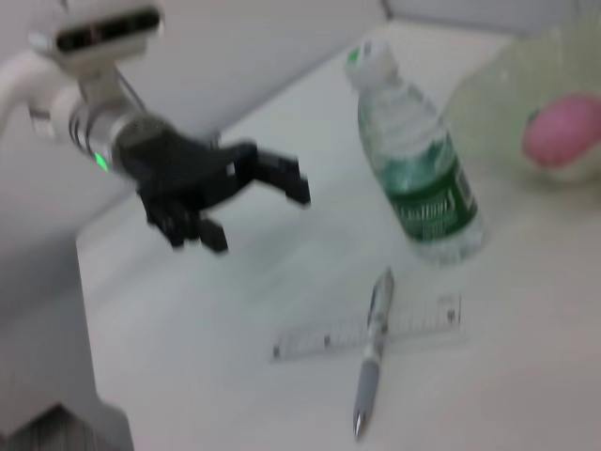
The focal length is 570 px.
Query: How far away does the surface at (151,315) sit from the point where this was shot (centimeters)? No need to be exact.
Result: 59 cm
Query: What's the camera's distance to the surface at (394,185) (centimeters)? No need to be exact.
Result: 40 cm
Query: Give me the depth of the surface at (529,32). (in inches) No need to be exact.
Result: 26 in
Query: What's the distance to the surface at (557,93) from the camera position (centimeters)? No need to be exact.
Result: 53 cm
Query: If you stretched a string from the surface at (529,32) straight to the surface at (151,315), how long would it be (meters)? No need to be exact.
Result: 0.53 m
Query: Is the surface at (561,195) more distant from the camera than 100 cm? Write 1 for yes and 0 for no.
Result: 0
